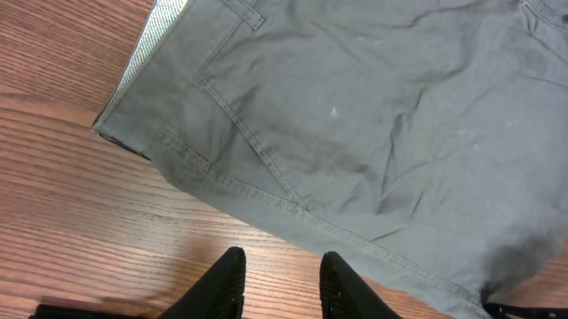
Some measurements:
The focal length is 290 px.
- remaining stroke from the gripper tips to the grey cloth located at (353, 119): 18 centimetres
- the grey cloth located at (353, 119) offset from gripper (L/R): Right: 6 centimetres
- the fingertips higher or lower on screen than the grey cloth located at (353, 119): Lower
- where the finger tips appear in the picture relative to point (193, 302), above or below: Above
